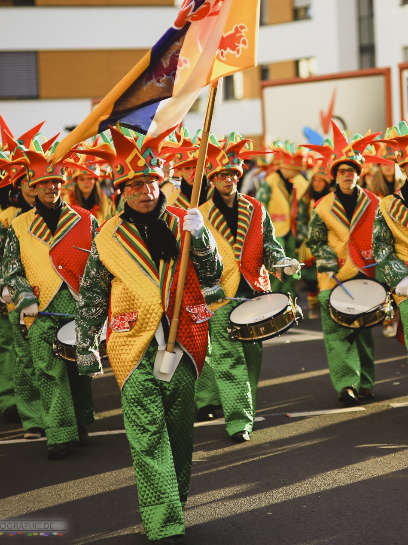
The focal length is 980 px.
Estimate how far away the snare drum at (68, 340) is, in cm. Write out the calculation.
Edges: (52, 345), (105, 345)
Real span ~ 37.2 cm
Span in the image = 105 - 52 = 53 px
Distance from the camera = focal length * real span / span in the image = 980 * 37.2 / 53 = 687.8 cm
